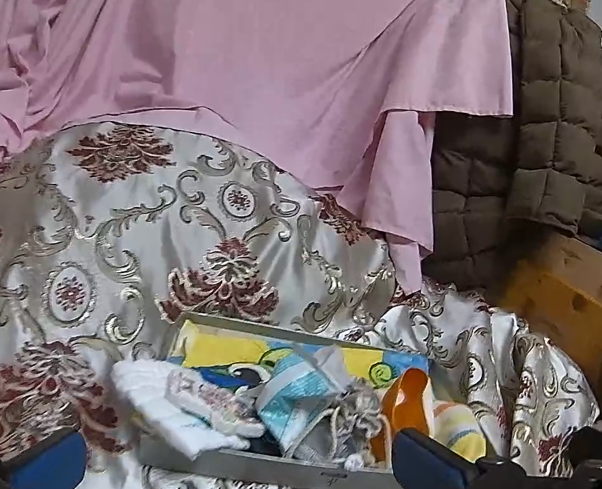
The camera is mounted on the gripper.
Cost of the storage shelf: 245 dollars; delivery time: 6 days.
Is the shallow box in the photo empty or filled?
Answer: It is filled with a jumble of mostly cloth-like items.
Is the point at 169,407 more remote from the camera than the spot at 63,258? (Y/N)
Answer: N.
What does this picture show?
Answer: A shallow box of colourful cloth items sits on shiny floral-patterned fabric, with a pink cloth draped behind it and a dark quilted item to the right.
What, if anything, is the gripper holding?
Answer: Nothing
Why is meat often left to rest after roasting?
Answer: Resting helps the meat keep its juices when it is cut.
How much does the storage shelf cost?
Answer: 245 dollars
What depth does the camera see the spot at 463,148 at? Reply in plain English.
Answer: Somewhere near 86.9cm.
